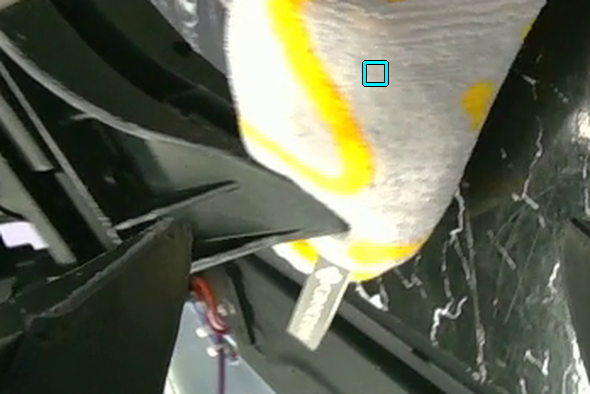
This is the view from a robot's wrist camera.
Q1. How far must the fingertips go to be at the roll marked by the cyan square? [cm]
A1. 3.6

